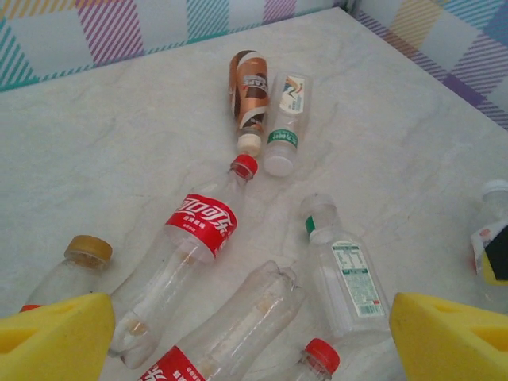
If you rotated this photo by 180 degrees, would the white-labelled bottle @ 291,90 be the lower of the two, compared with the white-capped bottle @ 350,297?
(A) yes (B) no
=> A
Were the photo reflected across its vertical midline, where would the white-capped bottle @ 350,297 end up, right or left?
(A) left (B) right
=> A
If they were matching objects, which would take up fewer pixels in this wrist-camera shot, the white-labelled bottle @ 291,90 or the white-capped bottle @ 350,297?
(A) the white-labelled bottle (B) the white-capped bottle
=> A
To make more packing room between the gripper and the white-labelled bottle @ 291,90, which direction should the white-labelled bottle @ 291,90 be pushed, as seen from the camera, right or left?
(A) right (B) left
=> A
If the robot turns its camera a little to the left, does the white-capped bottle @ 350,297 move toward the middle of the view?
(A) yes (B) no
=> B
